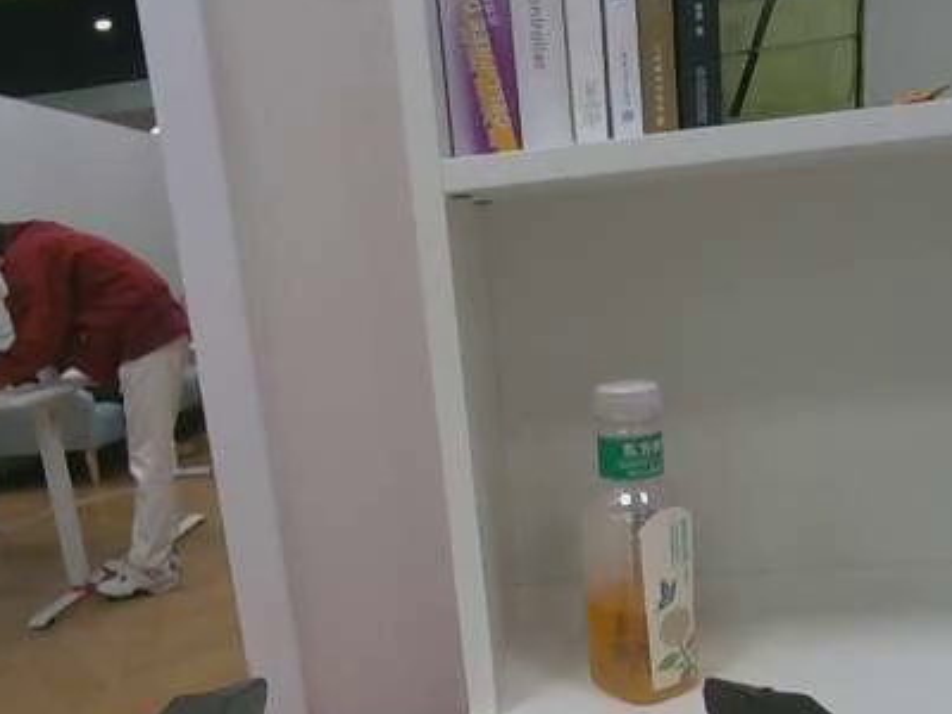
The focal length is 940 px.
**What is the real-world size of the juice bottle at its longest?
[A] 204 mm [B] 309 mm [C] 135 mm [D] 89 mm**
A

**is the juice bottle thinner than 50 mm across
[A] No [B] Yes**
A

